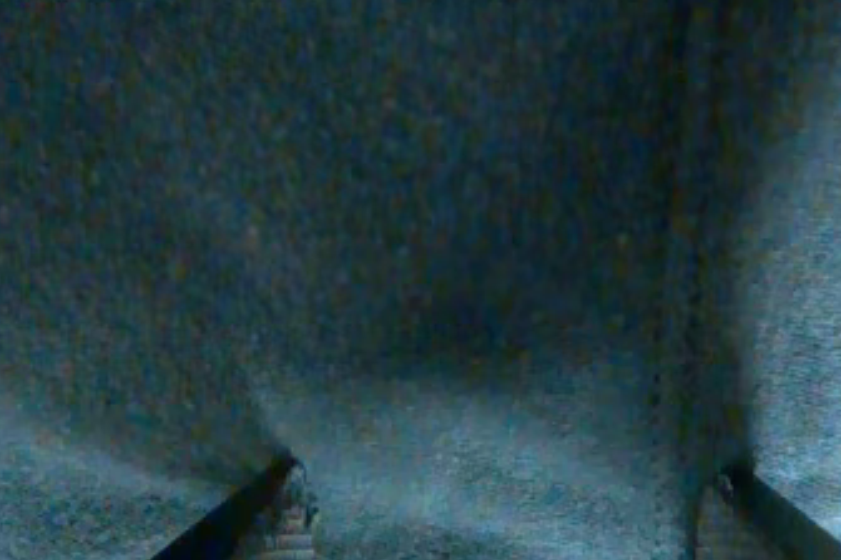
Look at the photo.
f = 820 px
**Alignment to the grey garment located at <352, 114>, two components please: lateral and vertical. No need to be exact. Say it as you would aloud.**
left one centimetre, up five centimetres

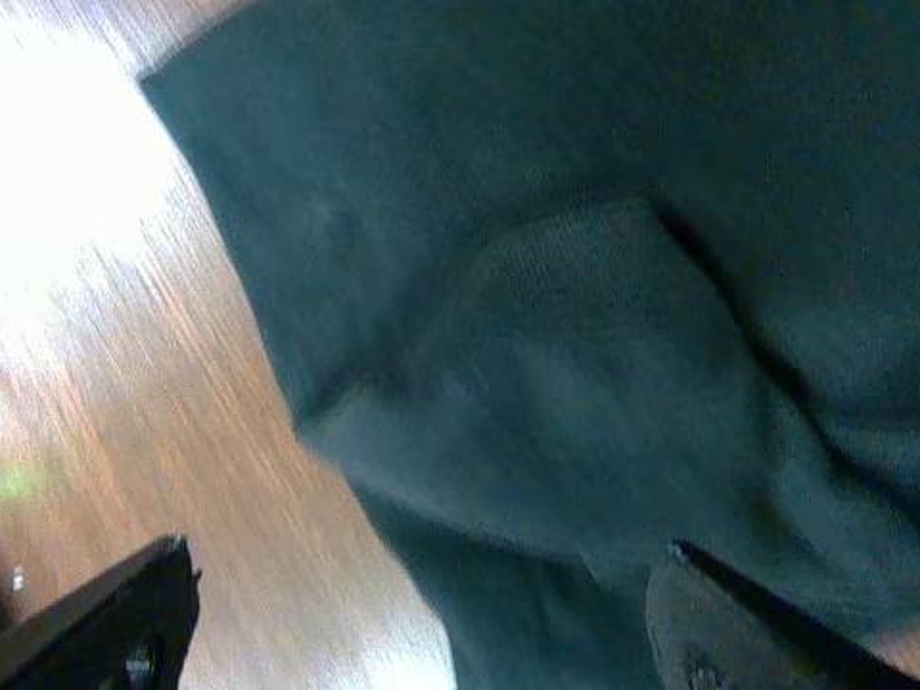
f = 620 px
**Alignment to the grey garment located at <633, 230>, two components please: lateral and vertical. No need to be exact. Say it as you would aloud.**
right six centimetres, up three centimetres

